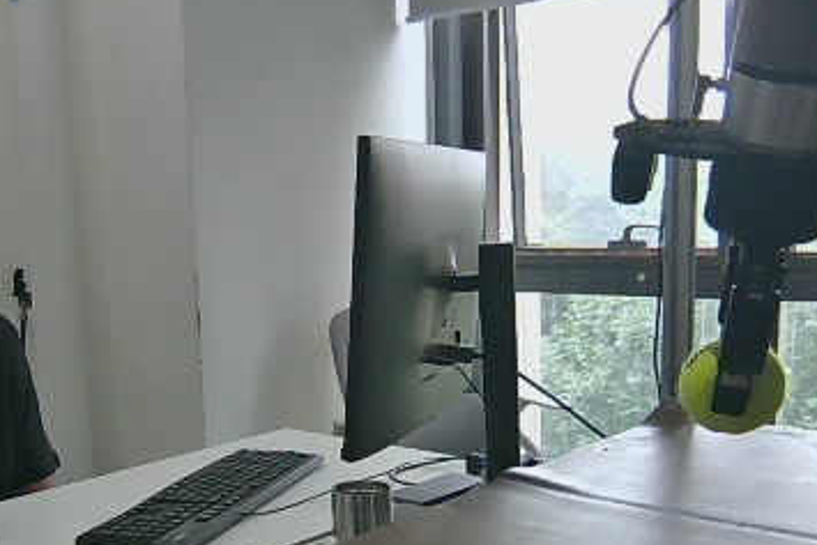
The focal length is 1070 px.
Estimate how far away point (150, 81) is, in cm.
244.6
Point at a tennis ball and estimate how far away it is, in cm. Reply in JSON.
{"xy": [698, 371], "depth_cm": 74.9}
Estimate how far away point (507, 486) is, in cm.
108.7
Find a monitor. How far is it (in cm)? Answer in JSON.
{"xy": [429, 288], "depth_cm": 121.6}
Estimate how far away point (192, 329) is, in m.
2.499
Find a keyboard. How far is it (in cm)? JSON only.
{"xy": [199, 507], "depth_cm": 134.7}
